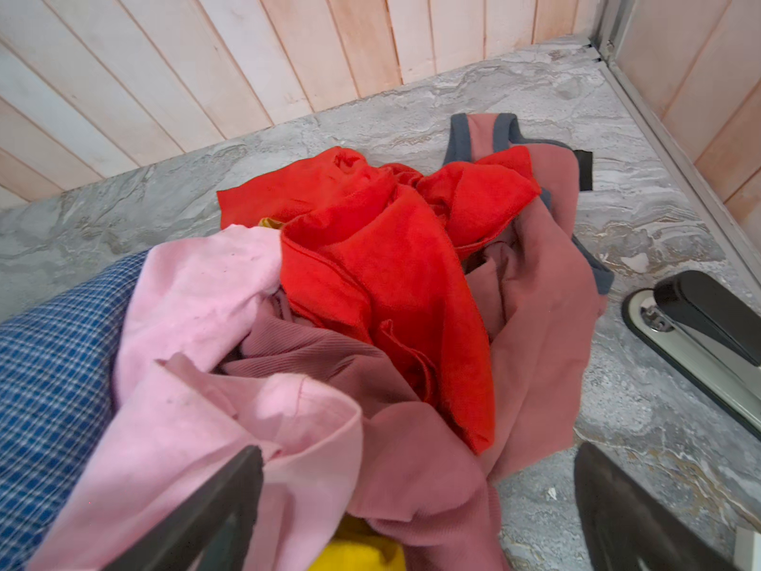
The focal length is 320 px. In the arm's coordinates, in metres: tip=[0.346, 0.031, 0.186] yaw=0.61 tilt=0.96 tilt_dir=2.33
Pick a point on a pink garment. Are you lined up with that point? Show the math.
Pink garment: at (206, 280)
Where the gripper would land if lowered straight down: (448, 459)
Error right in the image ≈ -0.169 m
Error up in the image ≈ 0.109 m
Image right, in the arm's axes = (cos(yaw), sin(yaw)) = (cos(0.61), sin(0.61)) = (0.820, 0.573)
Image up, in the arm's axes = (-sin(yaw), cos(yaw)) = (-0.573, 0.820)
Move = error right × image right + error up × image up = -0.169 × (0.820, 0.573) + 0.109 × (-0.573, 0.820) = (-0.201, -0.007) m
New position = tip + move = (0.346, 0.031) + (-0.201, -0.007) = (0.145, 0.024) m
Length of the move = √((-0.201)² + (-0.007)²) = 0.201 m
Lined up (within 0.02 m)? 0.201 ≥ 0.02, so no
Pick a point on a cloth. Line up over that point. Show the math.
Cloth: at (50, 349)
Where the gripper would land if lowered straight down: (448, 459)
Error right in the image ≈ -0.238 m
Error up in the image ≈ 0.058 m
Image right, in the arm's axes = (cos(yaw), sin(yaw)) = (cos(0.61), sin(0.61)) = (0.820, 0.573)
Image up, in the arm's axes = (-sin(yaw), cos(yaw)) = (-0.573, 0.820)
Move = error right × image right + error up × image up = -0.238 × (0.820, 0.573) + 0.058 × (-0.573, 0.820) = (-0.228, -0.089) m
New position = tip + move = (0.346, 0.031) + (-0.228, -0.089) = (0.118, -0.058) m
Length of the move = √((-0.228)² + (-0.089)²) = 0.245 m
Lined up before moving (within 0.02 m)? 0.245 ≥ 0.02, so no
